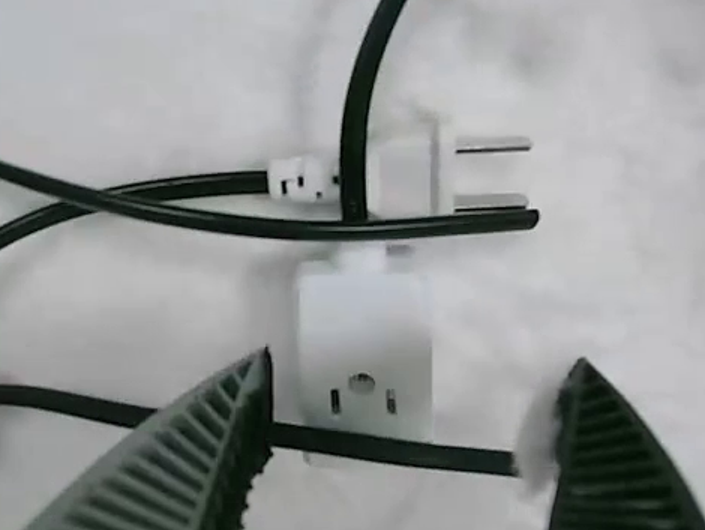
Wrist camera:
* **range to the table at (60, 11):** 12.6 cm
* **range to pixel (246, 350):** 16.5 cm
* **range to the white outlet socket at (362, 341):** 14.7 cm
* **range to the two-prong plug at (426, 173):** 14.3 cm
